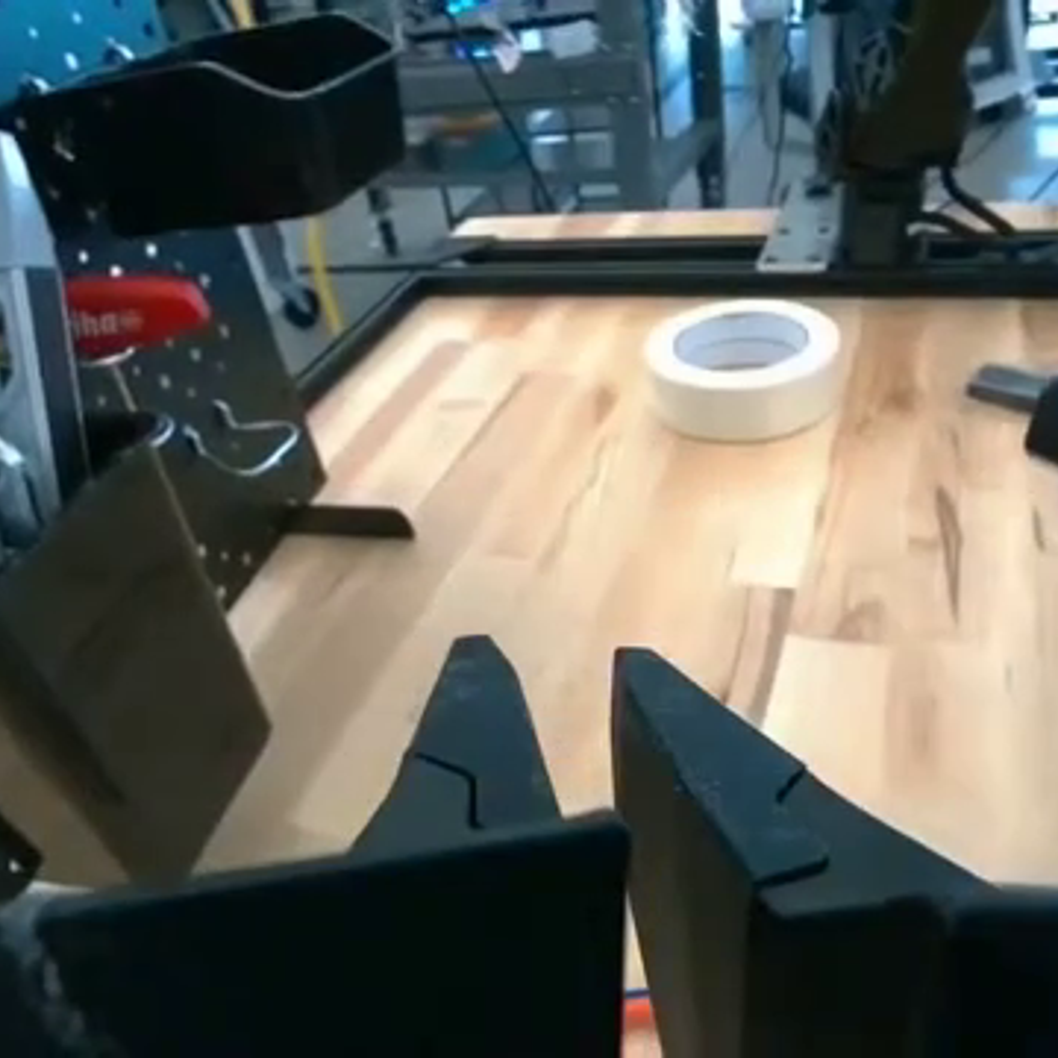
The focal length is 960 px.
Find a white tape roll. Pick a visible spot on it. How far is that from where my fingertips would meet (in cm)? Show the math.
Where the fingertips would meet: at (628, 705), depth ≈ 11.0 cm
White tape roll: at (756, 348), depth ≈ 60.1 cm
Forward = object depth - fingertip depth = 60.1 - 11.0 = 49.1 cm
Right of the fingertips ≈ 12.7 cm
Down from the fingertips ≈ -13.9 cm
Total distance = √(forward² + right² + down²) = √(49.1² + 12.7² + (-13.9)²) = 52.6 cm
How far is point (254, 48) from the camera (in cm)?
38.5
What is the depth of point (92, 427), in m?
0.314
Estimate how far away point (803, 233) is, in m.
0.735
